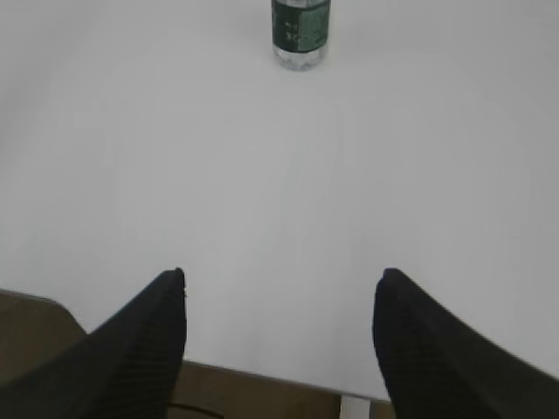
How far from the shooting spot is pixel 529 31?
19.68 inches

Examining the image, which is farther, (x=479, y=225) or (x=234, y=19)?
(x=234, y=19)

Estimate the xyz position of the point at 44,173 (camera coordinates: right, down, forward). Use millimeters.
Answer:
(-219, -19, 401)

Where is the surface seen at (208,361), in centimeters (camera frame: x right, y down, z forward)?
(-5.3, 12.2, 31.3)

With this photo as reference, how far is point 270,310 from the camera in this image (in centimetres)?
33.1

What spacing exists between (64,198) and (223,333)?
0.192 metres

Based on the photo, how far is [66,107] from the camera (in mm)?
443

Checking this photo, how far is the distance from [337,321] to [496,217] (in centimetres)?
16.8

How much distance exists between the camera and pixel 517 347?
316 millimetres

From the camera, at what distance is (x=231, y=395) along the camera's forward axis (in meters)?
0.302

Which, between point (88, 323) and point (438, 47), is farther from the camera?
point (438, 47)

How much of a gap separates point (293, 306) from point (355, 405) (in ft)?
0.263

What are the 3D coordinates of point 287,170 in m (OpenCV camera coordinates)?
(0.006, -0.022, 0.400)

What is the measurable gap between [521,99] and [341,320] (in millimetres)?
302

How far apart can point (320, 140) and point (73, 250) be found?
0.241m

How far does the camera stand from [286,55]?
0.461 meters

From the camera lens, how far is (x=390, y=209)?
37.7cm

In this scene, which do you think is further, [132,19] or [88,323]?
[132,19]

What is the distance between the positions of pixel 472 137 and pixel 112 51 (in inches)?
15.63

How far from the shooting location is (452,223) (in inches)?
14.55

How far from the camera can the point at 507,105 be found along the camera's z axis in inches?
17.31
